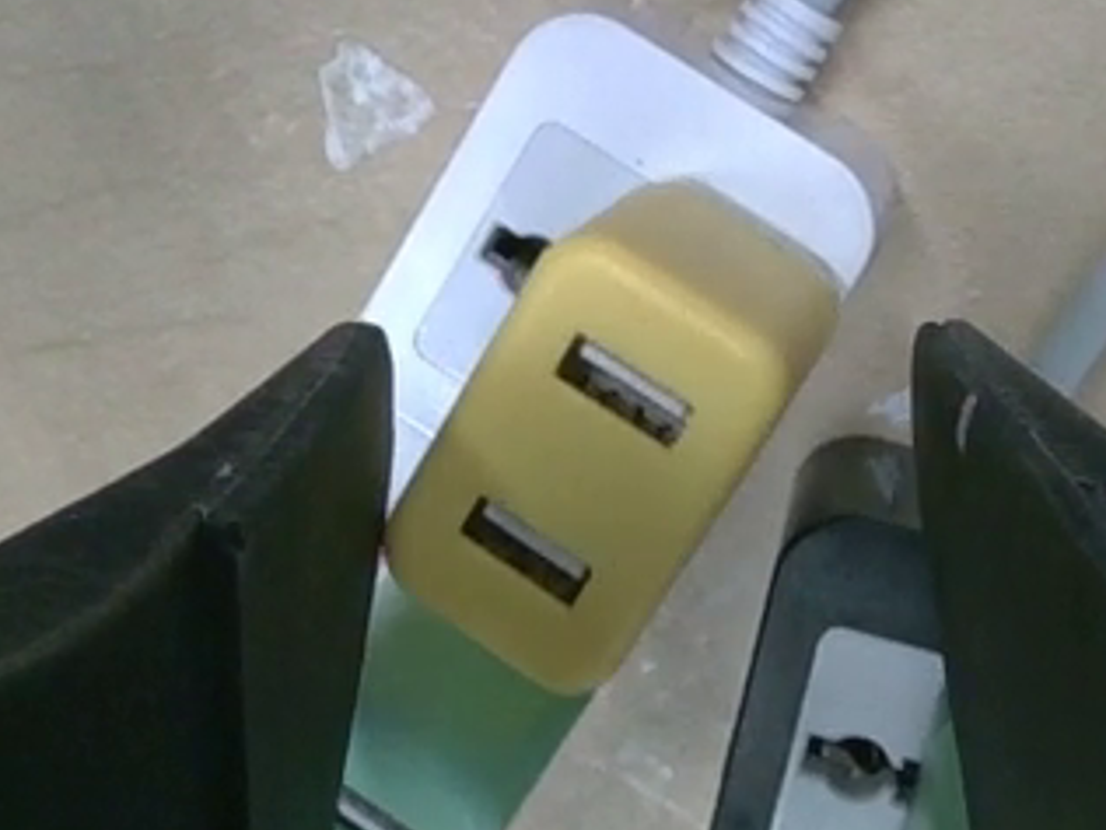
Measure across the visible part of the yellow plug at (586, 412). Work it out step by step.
Physical size ≈ 2.5 cm
Endpoints: (488, 351), (725, 500)
Size in pixels = √((725 - 488)² + (500 - 351)²) = 280 px
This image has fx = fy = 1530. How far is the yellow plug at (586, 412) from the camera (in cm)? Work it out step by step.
Depth = focal length · physical size / size in pixels = 1530 · 2.5 / 280 = 13.7 cm
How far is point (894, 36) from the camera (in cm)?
20.1
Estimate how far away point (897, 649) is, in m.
0.18
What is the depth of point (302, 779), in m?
0.11
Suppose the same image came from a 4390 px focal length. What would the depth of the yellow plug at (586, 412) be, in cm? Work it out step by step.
Depth = focal length · physical size / size in pixels = 4390 · 2.5 / 280 = 39.2 cm
